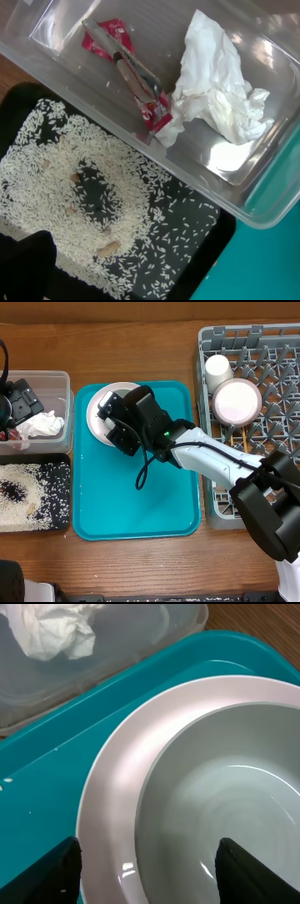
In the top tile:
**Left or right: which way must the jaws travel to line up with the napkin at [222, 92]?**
right

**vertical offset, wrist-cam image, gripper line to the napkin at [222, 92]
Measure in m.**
up by 0.007 metres

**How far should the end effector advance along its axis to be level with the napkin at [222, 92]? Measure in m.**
about 0.192 metres

